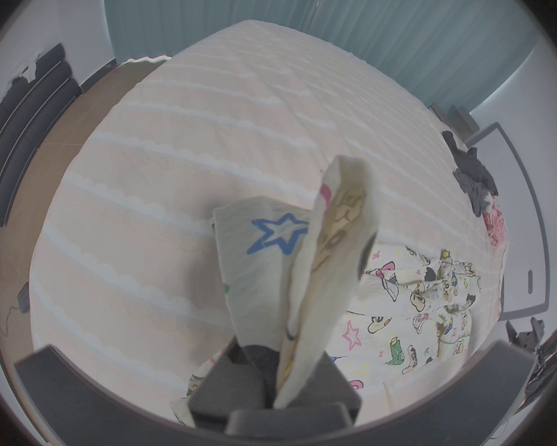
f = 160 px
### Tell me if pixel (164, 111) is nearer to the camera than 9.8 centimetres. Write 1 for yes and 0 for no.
0

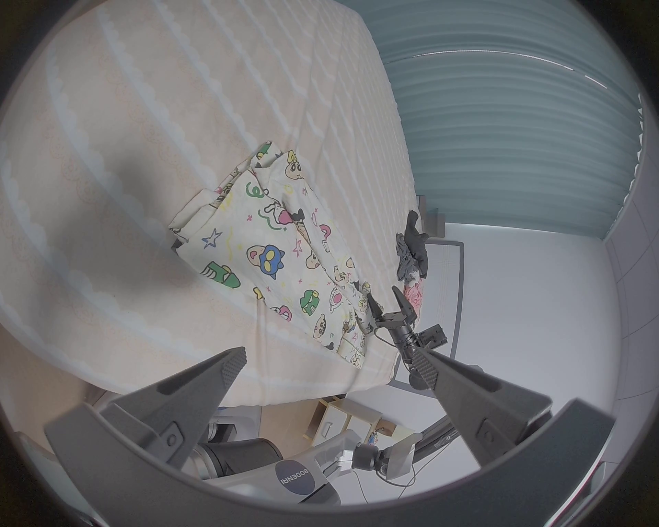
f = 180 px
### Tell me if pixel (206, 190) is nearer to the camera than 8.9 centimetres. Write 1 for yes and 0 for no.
0

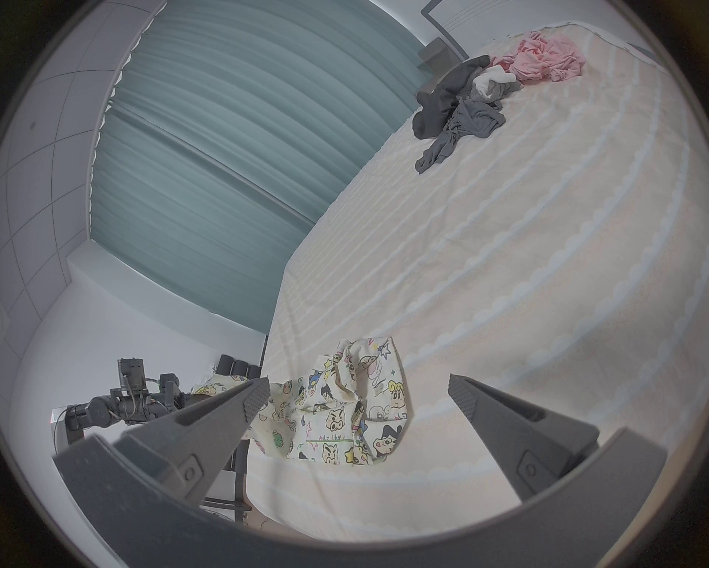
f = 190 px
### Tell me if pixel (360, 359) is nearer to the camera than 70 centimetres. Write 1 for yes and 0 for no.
1

